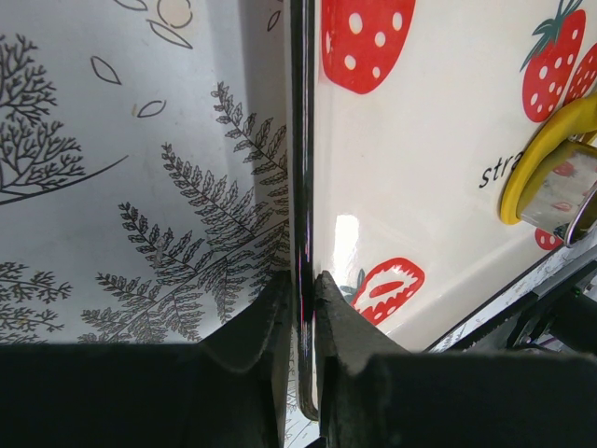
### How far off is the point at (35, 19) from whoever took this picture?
That's 2.8 in.

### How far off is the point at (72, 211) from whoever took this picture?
That's 3.6 in.

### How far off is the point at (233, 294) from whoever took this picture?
That's 5.5 in.

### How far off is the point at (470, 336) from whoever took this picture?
That's 13.7 in.

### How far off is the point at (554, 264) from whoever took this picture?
That's 15.7 in.

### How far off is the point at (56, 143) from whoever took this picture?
That's 3.3 in.

